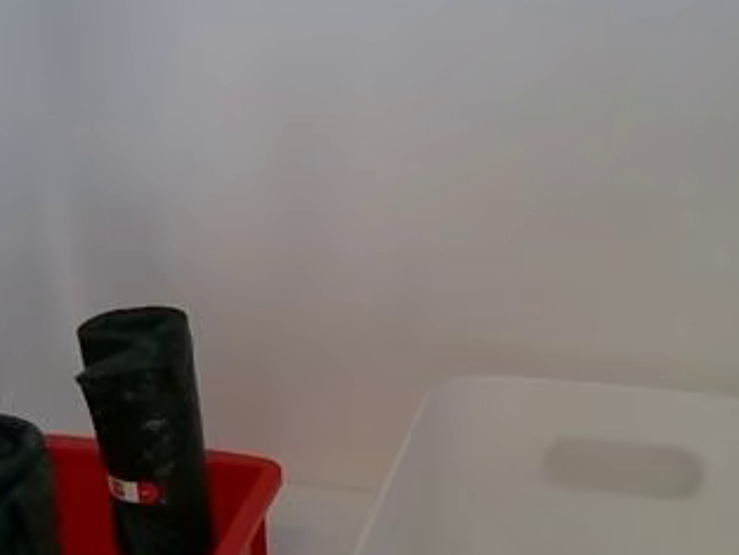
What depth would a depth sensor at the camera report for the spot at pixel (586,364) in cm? It's roughly 51.7 cm from the lens.
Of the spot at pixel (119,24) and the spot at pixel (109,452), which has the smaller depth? Going with the spot at pixel (109,452).
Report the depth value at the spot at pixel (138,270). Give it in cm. The depth is 56.1 cm.
